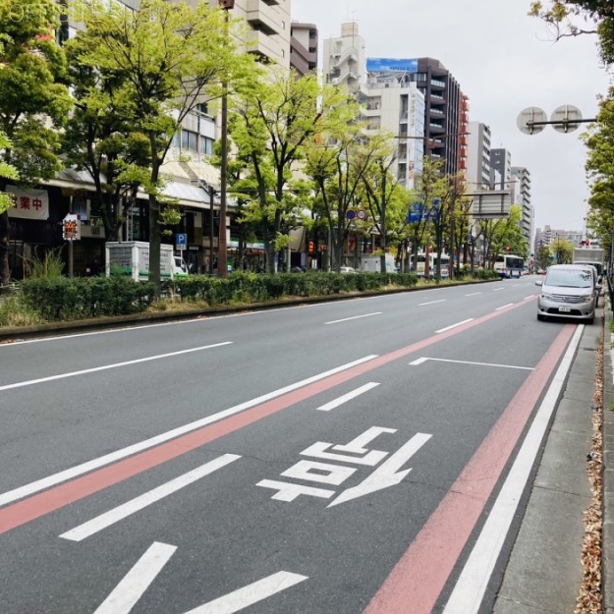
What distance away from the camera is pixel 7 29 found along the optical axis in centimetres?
2153

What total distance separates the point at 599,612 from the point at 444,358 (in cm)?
781

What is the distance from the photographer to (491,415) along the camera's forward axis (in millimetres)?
6772

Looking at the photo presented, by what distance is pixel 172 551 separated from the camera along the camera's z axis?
3.41 metres

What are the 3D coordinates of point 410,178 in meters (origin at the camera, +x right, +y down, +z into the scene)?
(13.09, -16.33, 76.63)

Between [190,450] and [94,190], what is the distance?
92.0 feet

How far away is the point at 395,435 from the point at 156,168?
14343mm

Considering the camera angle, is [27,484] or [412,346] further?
[412,346]

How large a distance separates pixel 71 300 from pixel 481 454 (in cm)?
1078

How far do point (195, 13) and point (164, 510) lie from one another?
16107 millimetres

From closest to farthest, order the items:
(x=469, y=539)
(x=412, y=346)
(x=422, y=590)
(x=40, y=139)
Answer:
(x=422, y=590)
(x=469, y=539)
(x=412, y=346)
(x=40, y=139)

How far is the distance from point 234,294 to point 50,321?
24.2 ft

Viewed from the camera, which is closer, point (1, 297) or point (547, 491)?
point (547, 491)

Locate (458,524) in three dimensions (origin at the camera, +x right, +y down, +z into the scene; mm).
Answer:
(982, 1408, 3931)

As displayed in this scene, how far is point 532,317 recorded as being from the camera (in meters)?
19.6

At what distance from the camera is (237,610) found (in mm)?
2877

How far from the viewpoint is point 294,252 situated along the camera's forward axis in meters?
58.1

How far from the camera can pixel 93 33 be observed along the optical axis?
1880 centimetres

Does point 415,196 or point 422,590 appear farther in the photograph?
point 415,196

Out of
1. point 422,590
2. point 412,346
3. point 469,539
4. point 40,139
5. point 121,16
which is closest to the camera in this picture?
point 422,590

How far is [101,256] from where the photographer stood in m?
35.0

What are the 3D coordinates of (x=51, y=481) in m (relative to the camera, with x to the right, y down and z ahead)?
(-1.84, 1.26, 4.36)

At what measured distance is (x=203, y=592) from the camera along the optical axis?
9.87 ft
